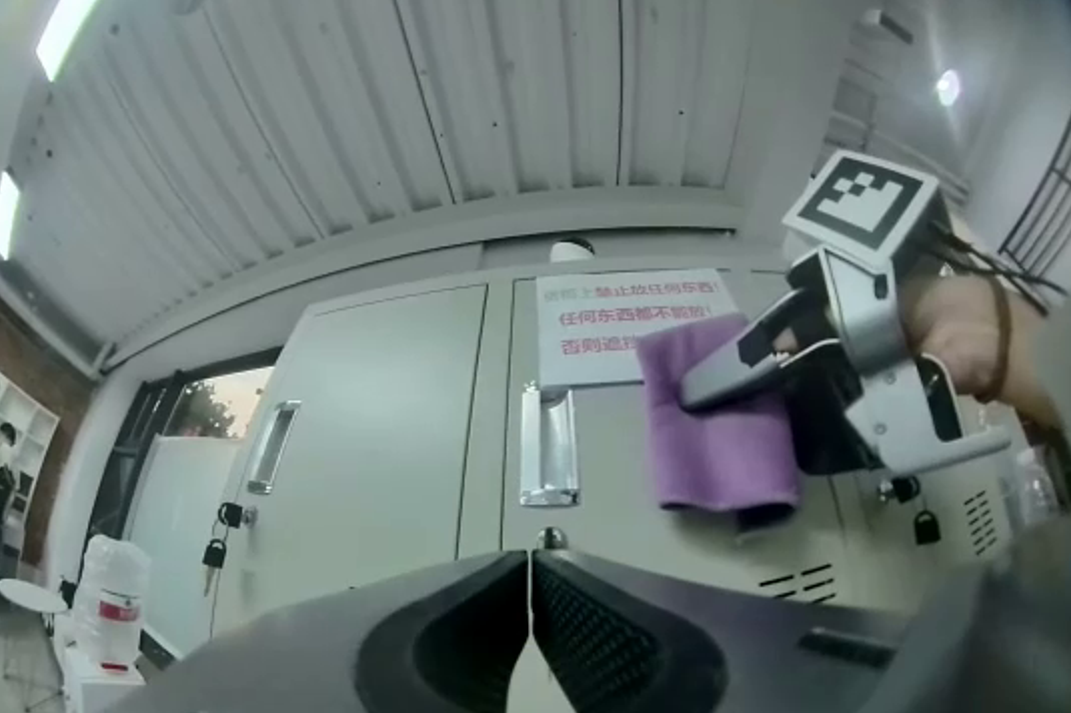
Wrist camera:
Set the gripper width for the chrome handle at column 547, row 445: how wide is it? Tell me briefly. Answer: Approximately 1.6 inches.
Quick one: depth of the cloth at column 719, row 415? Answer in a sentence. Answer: It's about 6.8 inches away.
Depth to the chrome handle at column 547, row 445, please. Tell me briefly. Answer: Roughly 9.0 inches from the viewpoint.
